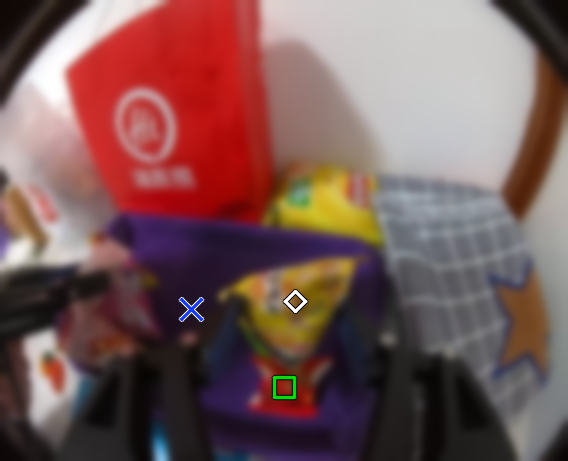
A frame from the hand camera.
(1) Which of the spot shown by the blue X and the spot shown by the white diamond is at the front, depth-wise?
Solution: spot shown by the white diamond
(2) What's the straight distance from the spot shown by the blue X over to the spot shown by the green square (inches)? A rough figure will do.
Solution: 5
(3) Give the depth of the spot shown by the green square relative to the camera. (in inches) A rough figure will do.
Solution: 5
